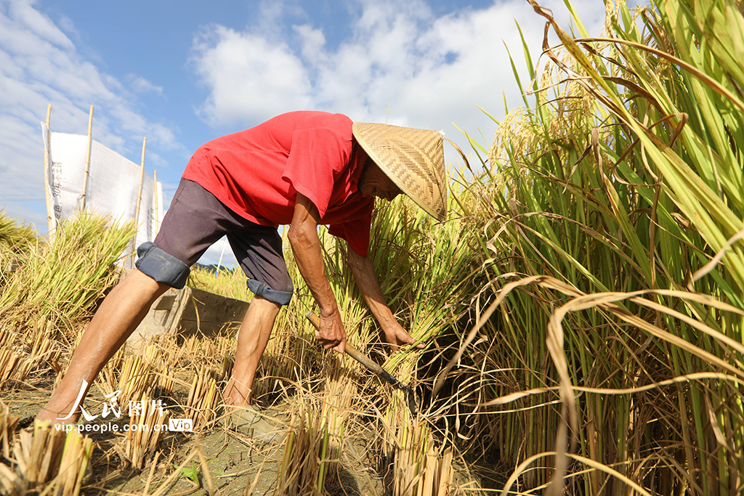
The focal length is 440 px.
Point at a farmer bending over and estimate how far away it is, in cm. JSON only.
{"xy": [251, 218], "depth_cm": 158.3}
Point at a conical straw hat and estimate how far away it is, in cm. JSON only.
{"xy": [409, 162], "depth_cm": 141.9}
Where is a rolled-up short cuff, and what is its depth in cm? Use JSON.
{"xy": [161, 266], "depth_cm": 132.4}
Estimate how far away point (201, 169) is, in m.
1.512
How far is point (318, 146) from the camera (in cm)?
136.6
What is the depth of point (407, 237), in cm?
186.1
